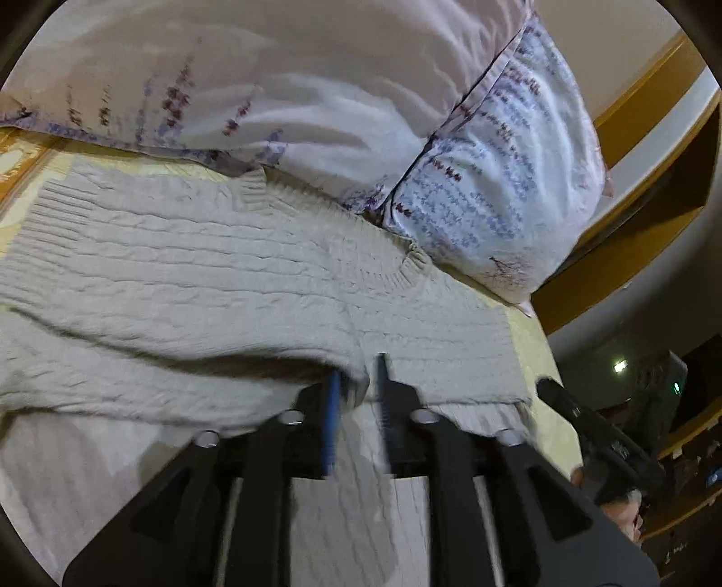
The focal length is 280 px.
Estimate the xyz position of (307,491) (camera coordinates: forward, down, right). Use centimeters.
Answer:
(11.9, 10.3, -2.7)

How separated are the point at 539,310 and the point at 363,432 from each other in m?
1.89

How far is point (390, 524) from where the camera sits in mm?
130

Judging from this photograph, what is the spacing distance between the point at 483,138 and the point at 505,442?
0.31m

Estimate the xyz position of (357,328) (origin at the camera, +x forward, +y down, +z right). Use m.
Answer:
(0.209, 0.023, -0.001)

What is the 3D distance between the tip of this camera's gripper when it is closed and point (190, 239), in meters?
0.13

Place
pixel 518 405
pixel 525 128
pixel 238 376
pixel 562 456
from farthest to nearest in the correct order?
pixel 562 456 → pixel 518 405 → pixel 525 128 → pixel 238 376

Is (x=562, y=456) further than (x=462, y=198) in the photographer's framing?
Yes

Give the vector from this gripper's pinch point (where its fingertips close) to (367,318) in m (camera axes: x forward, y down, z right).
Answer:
(0.090, -0.018, 0.007)

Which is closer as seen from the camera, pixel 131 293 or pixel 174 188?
pixel 131 293

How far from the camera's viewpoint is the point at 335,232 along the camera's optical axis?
0.25m

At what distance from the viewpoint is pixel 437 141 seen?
0.895 ft

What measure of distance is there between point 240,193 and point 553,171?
38.1 cm

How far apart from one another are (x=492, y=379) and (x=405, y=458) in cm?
26.4

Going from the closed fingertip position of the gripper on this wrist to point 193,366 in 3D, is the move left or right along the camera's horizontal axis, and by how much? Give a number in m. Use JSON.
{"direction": "left", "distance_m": 0.083}

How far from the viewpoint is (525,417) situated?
0.29 m

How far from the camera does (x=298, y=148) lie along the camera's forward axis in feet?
0.65

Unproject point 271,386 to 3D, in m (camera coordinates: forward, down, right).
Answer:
(0.142, 0.049, -0.048)

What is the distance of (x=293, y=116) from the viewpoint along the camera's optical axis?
0.18 m

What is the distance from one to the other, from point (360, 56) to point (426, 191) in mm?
162

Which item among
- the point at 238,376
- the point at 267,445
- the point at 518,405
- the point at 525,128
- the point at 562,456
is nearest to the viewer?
the point at 267,445

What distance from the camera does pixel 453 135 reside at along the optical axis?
0.859 ft

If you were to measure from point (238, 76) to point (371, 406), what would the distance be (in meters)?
0.25

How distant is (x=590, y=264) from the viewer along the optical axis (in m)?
1.35

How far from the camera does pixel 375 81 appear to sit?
0.18 meters

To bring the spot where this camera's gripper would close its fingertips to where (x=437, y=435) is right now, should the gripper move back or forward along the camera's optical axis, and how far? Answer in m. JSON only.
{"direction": "back", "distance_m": 0.062}

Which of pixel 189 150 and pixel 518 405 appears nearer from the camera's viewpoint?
pixel 189 150
